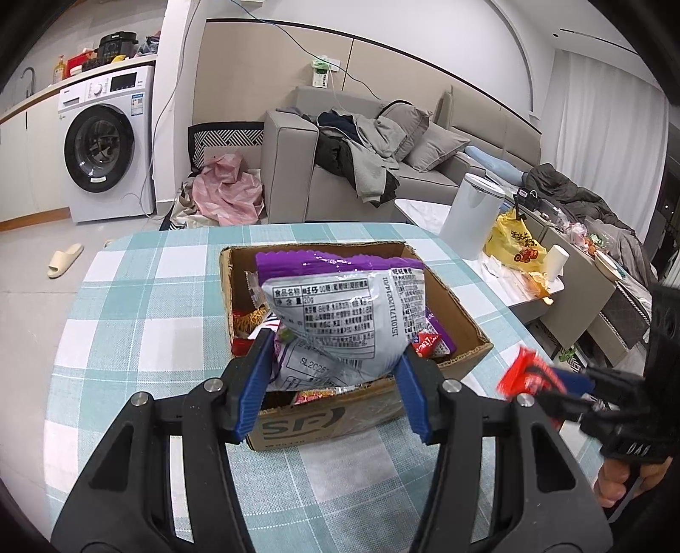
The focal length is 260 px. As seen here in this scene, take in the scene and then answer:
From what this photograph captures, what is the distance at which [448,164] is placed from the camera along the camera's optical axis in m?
2.21

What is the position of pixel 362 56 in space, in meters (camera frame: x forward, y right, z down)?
(2.045, 0.309, -2.155)

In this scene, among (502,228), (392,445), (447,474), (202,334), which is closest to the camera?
(447,474)

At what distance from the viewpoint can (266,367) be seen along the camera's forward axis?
0.10m

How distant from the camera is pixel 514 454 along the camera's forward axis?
4.6 centimetres

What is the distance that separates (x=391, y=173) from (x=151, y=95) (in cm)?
183.4

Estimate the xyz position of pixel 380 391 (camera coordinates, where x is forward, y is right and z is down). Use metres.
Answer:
(0.191, 0.038, 0.101)

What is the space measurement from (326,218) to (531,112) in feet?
13.43

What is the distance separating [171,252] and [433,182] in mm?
1982

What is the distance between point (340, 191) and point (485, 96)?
282.2 cm

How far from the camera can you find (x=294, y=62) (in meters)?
1.96

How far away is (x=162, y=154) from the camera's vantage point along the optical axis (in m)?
1.41

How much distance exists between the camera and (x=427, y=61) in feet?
7.09

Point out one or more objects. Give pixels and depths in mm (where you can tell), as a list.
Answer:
- beige slipper (65, 260)
- white cylindrical bin (472, 215): 870 mm
- grey sofa (298, 170): 1485 mm
- front-loading washing machine (104, 147)
- paper cup (557, 262): 940 mm
- yellow plastic bag (517, 245): 958 mm

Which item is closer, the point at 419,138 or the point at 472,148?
the point at 419,138

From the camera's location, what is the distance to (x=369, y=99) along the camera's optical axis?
223.6cm

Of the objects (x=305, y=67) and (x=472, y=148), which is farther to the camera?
(x=472, y=148)

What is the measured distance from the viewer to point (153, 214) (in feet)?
5.36
